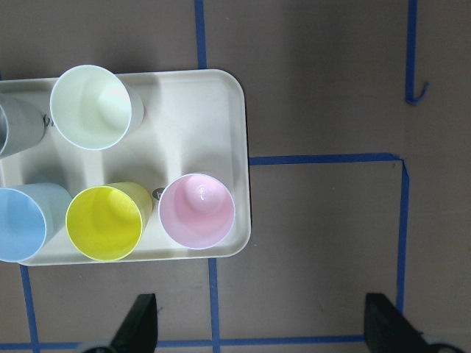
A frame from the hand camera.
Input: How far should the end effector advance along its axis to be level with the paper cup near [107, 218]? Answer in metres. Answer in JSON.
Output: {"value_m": 0.234}
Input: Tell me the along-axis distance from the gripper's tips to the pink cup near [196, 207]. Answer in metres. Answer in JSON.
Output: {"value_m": 0.259}
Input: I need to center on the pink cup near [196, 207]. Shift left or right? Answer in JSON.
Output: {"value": "left"}
